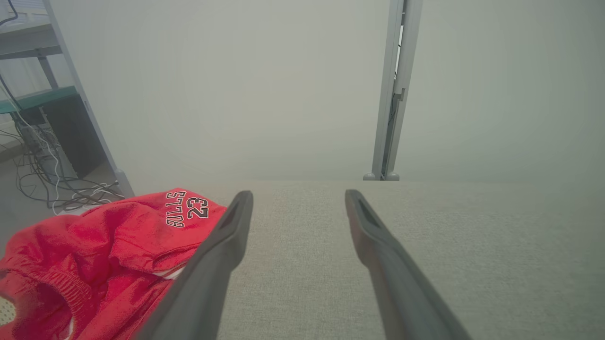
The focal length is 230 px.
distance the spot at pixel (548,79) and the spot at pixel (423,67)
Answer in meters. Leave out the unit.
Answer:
0.327
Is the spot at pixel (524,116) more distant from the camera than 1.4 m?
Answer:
nope
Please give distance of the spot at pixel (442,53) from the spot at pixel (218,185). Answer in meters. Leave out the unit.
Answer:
0.638
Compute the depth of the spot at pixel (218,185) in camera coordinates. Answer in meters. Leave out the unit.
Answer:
0.495
